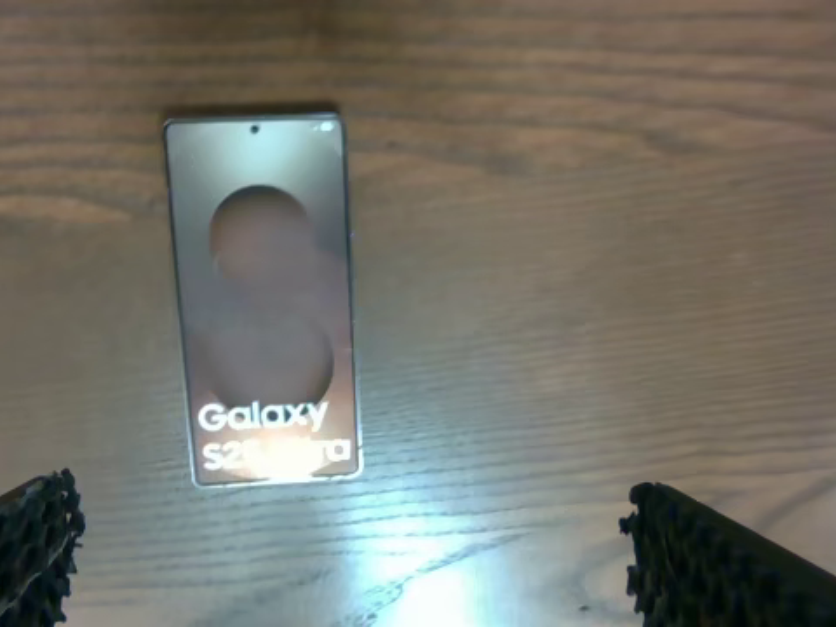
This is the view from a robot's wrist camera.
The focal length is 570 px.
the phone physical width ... 7.5 cm
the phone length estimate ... 16.0 cm
